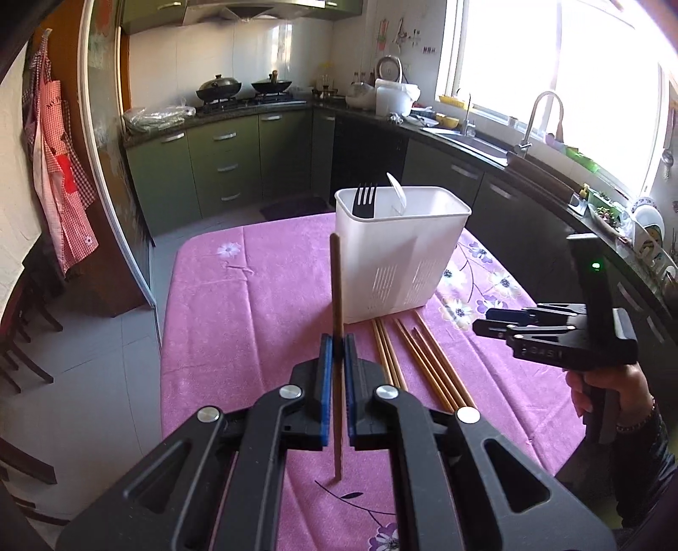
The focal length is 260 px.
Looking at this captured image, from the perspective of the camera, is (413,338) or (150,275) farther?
(150,275)

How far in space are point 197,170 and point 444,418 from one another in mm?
1782

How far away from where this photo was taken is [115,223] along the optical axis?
800 mm

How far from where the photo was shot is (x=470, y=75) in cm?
112.5

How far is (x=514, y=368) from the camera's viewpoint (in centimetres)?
28.6

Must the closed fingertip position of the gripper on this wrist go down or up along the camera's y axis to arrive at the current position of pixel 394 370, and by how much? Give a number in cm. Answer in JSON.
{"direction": "down", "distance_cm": 7.3}

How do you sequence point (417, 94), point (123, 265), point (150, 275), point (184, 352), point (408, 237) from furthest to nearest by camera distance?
point (150, 275)
point (417, 94)
point (123, 265)
point (184, 352)
point (408, 237)

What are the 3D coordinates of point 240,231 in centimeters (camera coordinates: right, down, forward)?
(-18.2, -8.9, 47.0)

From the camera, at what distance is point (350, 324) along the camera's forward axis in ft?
1.092

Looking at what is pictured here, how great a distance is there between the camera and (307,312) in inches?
13.52

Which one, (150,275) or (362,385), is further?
(150,275)

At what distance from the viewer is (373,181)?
1.377 metres

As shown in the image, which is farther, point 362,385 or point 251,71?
point 251,71

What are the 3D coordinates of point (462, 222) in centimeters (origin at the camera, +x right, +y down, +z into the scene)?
(13.8, -6.0, 25.6)

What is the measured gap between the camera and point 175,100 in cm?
132.2

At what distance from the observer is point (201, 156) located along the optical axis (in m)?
1.360

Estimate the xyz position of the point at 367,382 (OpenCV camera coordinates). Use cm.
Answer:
(1.1, 3.8, 8.9)

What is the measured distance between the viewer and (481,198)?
0.855 m

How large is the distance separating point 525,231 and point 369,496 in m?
0.929

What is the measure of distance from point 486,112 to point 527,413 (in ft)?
5.507

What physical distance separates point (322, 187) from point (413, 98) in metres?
0.947

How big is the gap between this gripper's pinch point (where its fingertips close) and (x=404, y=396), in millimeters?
59

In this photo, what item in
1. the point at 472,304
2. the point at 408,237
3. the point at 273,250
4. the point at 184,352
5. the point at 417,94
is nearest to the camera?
the point at 408,237

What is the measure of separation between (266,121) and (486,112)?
4.643 feet

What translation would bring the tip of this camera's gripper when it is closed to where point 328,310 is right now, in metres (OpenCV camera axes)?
(-0.010, 0.009, 0.218)

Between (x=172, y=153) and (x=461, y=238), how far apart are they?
1603 millimetres

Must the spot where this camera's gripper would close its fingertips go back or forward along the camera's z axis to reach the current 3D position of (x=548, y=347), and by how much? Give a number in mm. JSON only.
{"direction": "forward", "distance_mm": 22}
